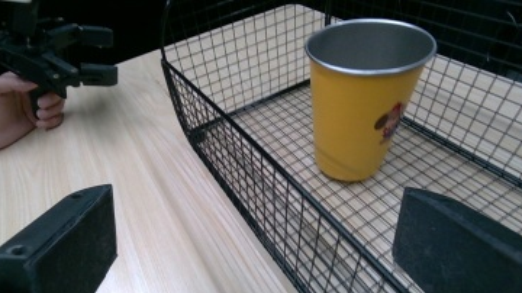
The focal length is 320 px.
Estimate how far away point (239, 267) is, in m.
0.248
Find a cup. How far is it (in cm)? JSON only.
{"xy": [366, 102], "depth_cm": 21.2}
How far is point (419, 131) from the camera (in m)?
0.320
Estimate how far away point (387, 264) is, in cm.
22.7
